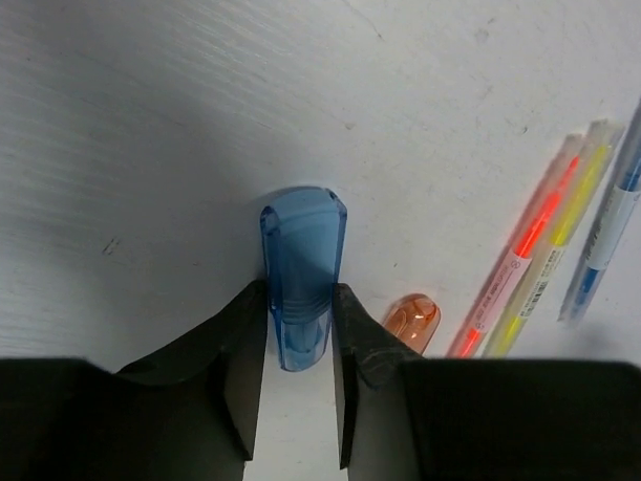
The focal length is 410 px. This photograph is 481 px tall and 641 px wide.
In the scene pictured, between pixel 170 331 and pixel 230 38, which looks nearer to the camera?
pixel 230 38

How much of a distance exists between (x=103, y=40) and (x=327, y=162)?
65mm

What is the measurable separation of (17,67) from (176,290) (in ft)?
0.250

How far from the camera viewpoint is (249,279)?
14.5 centimetres

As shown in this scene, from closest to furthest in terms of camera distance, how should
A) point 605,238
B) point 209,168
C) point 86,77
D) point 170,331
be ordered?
point 86,77 < point 209,168 < point 170,331 < point 605,238

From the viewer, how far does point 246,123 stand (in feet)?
0.359

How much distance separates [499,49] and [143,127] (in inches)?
3.98

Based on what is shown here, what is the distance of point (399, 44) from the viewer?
10.9 cm

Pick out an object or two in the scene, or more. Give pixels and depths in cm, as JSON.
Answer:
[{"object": "blue marker", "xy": [301, 267], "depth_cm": 13.4}]

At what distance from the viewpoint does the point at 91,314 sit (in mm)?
133

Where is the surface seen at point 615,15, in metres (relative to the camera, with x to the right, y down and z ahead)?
(0.088, -0.067, 0.124)

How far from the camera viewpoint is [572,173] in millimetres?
154

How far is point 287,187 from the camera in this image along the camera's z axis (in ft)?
0.413

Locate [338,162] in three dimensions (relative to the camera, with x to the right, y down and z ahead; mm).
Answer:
(5, -24, 126)

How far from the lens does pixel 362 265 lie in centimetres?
15.8

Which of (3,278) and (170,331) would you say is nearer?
(3,278)

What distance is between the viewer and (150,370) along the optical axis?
6.9 cm

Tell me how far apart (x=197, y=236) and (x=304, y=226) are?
0.109ft
